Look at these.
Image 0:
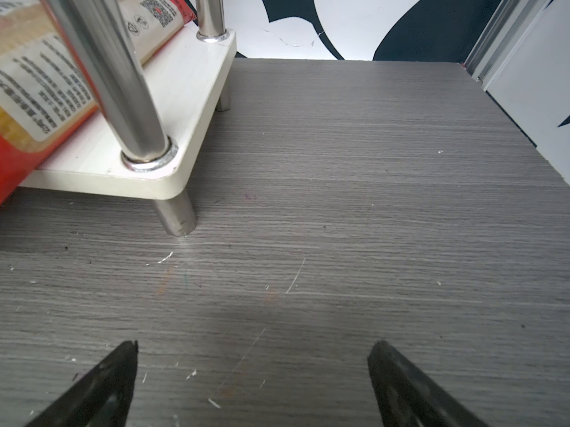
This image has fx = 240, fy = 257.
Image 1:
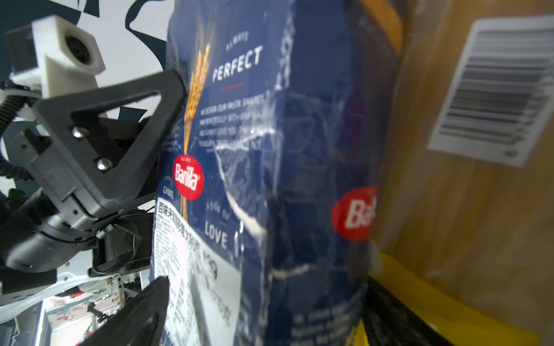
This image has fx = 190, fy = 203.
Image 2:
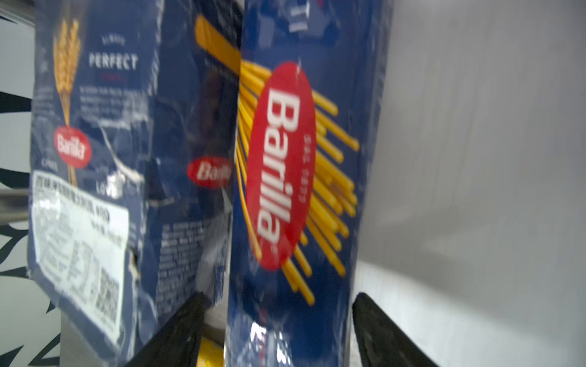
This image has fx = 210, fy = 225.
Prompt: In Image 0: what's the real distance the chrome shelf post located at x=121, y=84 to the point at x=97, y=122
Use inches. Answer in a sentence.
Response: distance from the chrome shelf post located at x=121, y=84 to the point at x=97, y=122 is roughly 2.8 inches

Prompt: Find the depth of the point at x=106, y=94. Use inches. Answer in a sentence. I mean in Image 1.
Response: From the lens, the point at x=106, y=94 is about 4.3 inches away.

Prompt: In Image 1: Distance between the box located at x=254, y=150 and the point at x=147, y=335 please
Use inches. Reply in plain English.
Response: Straight-line distance, the box located at x=254, y=150 to the point at x=147, y=335: 3.3 inches.

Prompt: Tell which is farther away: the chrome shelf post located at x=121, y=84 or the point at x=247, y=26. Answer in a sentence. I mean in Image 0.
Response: Depth comparison of the chrome shelf post located at x=121, y=84 and the point at x=247, y=26: the farther is the point at x=247, y=26.

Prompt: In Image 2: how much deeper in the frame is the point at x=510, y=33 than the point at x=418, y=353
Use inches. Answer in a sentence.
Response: The distance from the camera to the point at x=510, y=33 exceeds that to the point at x=418, y=353 by 1.1 inches.

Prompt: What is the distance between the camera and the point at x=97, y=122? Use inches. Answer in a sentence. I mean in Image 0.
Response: Along the camera's viewing axis, the point at x=97, y=122 is 5.4 inches out.

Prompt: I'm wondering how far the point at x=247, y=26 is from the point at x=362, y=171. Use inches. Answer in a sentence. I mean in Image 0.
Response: The straight-line distance between the point at x=362, y=171 and the point at x=247, y=26 is 11.5 inches.

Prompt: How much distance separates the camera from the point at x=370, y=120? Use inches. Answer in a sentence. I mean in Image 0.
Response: In camera coordinates, the point at x=370, y=120 has a depth of 11.1 inches.

